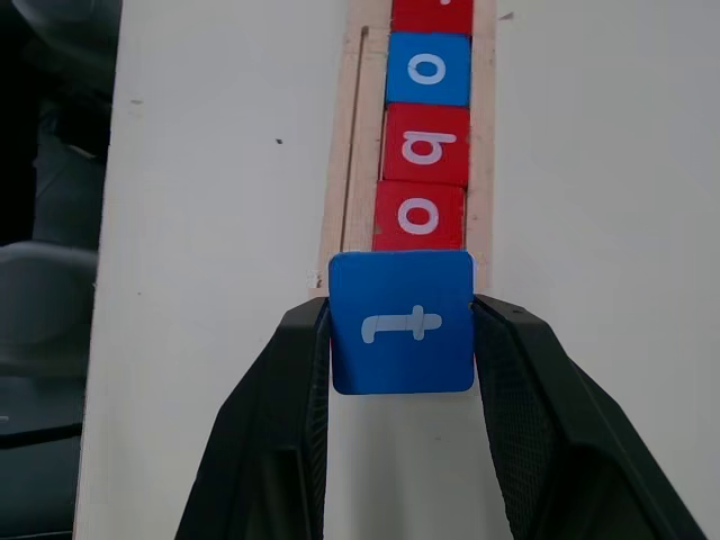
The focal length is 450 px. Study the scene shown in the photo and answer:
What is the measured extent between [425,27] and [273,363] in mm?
146

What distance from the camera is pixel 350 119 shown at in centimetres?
16.2

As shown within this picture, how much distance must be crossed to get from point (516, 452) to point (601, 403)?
1.6cm

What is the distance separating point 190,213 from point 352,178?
6.5 centimetres

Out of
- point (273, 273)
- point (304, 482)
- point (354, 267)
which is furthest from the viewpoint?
point (273, 273)

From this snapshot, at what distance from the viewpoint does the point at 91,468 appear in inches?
6.06

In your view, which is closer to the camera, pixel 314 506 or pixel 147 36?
pixel 314 506

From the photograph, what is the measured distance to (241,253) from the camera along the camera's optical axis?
166mm

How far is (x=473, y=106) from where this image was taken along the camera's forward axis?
16.1cm

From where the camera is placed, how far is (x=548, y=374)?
2.65 inches

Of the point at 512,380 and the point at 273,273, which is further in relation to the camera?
the point at 273,273

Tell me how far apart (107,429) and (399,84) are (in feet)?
0.530

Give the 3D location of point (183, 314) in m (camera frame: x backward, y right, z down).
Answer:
(-0.163, -0.062, 0.017)

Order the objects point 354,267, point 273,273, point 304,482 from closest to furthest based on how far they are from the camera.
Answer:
1. point 304,482
2. point 354,267
3. point 273,273

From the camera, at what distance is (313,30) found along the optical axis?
17.9cm

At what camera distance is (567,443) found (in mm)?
59

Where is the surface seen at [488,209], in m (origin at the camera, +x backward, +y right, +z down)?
(-0.154, 0.047, -0.021)

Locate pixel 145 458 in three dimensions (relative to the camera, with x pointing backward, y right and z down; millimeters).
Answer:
(-154, -73, 66)

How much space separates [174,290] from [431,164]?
104mm

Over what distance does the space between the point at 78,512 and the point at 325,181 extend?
0.146 m

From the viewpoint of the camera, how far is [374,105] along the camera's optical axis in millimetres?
162

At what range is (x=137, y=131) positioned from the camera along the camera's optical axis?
17.8cm

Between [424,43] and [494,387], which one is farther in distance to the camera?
[424,43]
